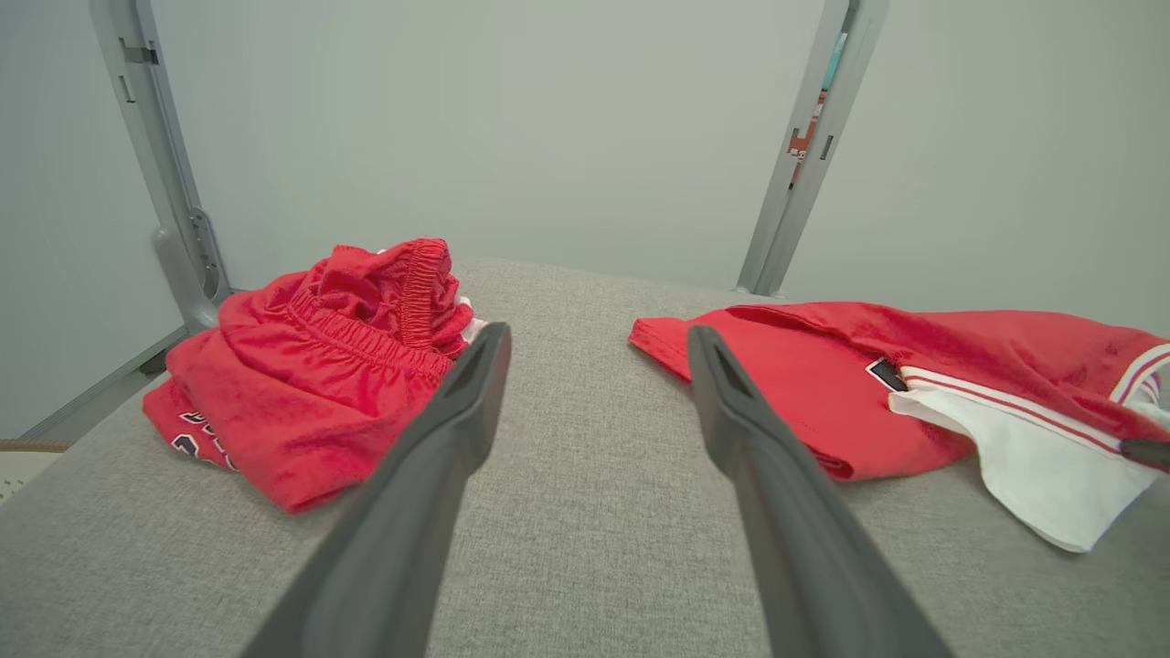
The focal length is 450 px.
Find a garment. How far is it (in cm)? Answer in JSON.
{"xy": [290, 398], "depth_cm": 20.4}
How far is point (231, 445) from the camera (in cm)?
19.3
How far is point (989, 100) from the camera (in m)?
0.593
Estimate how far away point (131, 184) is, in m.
0.600
